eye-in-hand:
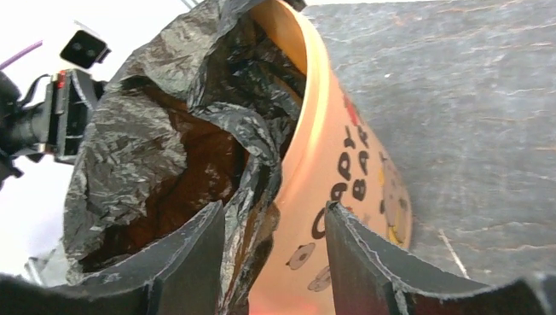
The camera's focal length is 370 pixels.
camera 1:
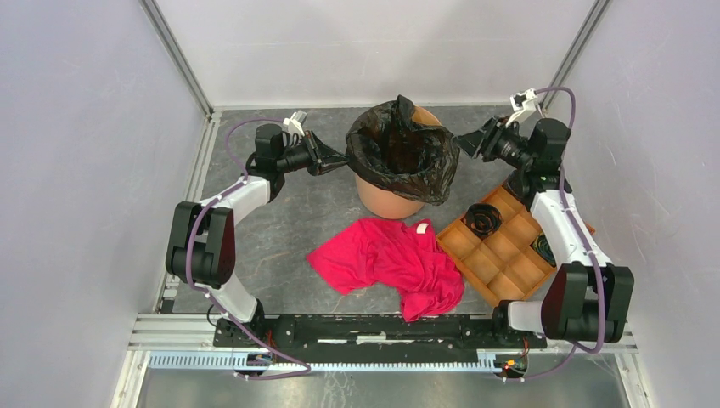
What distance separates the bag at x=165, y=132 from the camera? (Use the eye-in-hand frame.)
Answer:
31.7 centimeters
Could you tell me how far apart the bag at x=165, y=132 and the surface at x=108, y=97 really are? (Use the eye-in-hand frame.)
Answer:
6.1 centimeters
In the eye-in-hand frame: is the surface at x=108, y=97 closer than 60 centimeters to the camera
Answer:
yes
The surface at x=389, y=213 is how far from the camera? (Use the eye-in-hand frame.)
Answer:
29.8 centimeters
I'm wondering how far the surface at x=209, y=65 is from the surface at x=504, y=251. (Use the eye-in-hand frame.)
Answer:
29.7 centimeters
